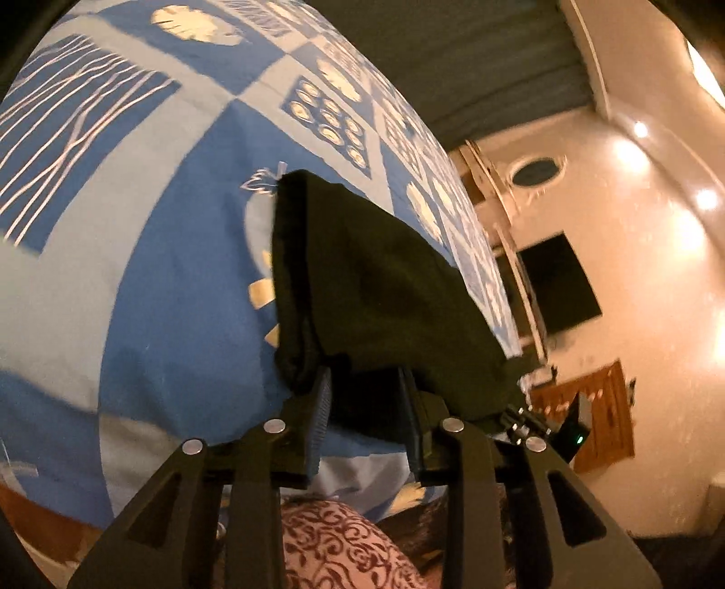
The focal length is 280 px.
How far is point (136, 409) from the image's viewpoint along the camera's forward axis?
0.228 ft

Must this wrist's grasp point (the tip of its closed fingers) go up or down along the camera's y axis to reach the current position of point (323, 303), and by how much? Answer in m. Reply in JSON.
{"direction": "up", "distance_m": 0.035}

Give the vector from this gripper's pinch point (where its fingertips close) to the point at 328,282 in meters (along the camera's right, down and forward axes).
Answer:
(-0.019, -0.047, 0.020)

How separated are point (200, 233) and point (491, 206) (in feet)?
9.09

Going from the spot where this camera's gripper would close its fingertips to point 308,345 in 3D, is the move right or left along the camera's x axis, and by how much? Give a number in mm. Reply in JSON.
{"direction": "left", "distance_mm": 26}

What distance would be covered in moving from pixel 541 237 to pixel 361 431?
286.8 cm

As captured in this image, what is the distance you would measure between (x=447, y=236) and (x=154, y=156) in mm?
536

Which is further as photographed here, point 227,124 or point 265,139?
point 265,139

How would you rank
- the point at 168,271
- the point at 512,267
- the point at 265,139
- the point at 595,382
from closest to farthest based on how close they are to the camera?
the point at 168,271, the point at 265,139, the point at 595,382, the point at 512,267

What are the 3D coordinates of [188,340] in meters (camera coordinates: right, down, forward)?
(-0.071, 0.015, 0.096)

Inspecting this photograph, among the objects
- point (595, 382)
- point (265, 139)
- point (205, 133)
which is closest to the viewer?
point (205, 133)

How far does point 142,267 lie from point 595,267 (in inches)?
110.73

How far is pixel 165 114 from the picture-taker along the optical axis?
10.6 centimetres

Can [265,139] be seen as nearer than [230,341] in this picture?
No

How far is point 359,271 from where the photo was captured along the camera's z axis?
0.17m

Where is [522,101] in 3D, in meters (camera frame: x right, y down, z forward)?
(1.919, -2.447, 2.253)

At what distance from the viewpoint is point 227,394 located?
0.338 feet

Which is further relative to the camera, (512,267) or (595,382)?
(512,267)

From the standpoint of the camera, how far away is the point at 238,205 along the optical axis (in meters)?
0.14

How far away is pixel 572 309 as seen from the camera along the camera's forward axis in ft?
5.56

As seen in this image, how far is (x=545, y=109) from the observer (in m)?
2.28

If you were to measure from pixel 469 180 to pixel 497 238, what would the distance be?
76.4cm

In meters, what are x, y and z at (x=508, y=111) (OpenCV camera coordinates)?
(1.751, -2.342, 2.411)

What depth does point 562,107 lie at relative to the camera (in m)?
2.19

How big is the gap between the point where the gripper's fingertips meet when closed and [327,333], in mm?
27

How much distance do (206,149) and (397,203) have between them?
0.28 metres

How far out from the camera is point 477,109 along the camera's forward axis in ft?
8.08
